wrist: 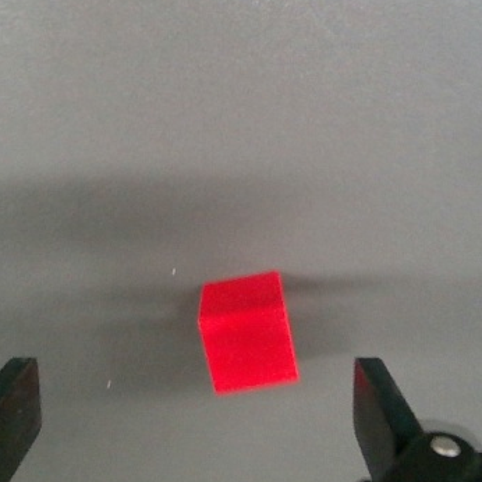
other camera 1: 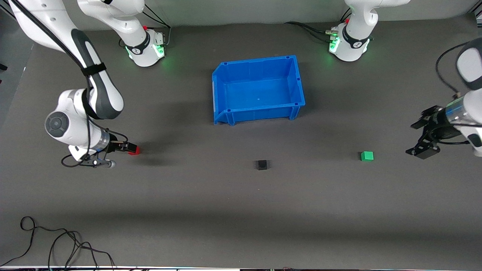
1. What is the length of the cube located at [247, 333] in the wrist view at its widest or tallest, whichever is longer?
It measures roughly 4.9 cm.
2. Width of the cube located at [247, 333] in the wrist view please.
About 3.4 cm.
